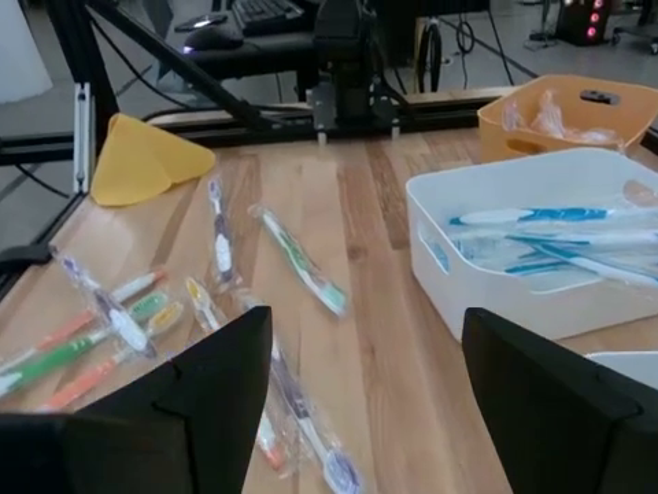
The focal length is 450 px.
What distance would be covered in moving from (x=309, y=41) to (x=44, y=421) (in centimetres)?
101.7

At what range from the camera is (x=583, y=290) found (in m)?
0.292

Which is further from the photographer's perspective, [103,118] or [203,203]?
[103,118]

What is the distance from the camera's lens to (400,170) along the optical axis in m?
0.568

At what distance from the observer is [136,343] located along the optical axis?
0.319 meters

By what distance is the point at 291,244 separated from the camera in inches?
16.98

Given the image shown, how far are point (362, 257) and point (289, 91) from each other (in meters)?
0.692

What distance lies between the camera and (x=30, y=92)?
3.698m

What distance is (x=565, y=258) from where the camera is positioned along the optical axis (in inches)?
12.57

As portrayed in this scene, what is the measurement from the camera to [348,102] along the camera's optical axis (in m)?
0.639

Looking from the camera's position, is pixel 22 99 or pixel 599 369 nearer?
pixel 599 369

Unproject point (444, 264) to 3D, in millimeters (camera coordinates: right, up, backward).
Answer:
(84, -12, -323)

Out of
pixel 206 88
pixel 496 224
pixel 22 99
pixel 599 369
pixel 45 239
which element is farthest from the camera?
pixel 22 99

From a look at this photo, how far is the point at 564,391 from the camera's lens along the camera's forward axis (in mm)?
68

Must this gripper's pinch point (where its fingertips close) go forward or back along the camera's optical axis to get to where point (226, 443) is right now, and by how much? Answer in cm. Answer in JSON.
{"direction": "back", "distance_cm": 3.5}

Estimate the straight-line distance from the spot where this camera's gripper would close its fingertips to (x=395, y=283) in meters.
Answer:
0.285

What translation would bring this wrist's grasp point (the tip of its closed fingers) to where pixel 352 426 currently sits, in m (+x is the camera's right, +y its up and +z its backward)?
(0.005, -0.094, -0.171)

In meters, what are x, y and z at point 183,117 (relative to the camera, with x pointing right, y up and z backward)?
(-0.250, 0.222, -0.761)

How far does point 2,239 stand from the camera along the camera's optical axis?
2.191m

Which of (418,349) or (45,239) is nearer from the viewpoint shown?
(418,349)

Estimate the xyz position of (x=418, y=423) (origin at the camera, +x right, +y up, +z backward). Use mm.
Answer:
(57, -111, -280)

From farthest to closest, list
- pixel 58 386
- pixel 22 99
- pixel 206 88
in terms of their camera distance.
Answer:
pixel 22 99
pixel 206 88
pixel 58 386

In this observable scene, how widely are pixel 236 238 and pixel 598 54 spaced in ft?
14.953

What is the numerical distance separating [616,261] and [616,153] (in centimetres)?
13.9

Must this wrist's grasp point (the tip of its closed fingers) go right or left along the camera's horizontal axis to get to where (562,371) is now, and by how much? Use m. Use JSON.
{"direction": "right", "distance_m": 0.028}

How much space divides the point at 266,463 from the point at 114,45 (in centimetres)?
60.0

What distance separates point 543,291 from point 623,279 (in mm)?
50
